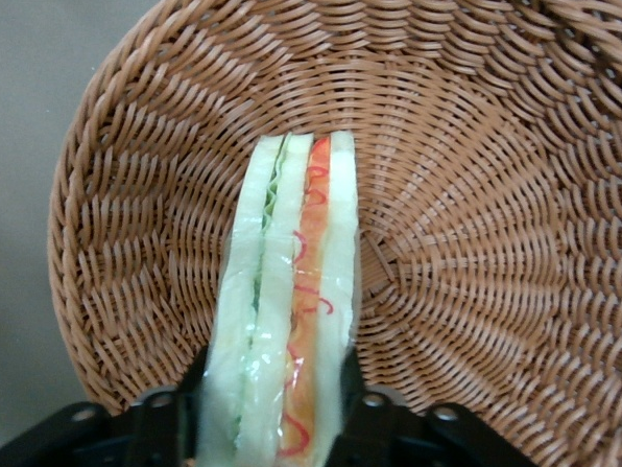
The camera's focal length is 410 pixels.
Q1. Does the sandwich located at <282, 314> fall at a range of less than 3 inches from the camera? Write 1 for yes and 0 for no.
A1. 0

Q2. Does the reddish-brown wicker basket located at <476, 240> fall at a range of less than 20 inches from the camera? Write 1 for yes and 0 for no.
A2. 1

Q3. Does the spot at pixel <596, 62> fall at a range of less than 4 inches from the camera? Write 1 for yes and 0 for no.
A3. 0

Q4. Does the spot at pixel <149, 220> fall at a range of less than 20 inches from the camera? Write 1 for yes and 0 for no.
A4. 1

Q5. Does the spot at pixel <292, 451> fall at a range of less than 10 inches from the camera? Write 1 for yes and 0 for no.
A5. 1

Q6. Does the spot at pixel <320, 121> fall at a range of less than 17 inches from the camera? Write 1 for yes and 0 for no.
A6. 1

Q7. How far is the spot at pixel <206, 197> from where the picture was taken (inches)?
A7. About 8.8 inches

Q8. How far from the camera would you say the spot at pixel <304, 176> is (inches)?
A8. About 6.6 inches

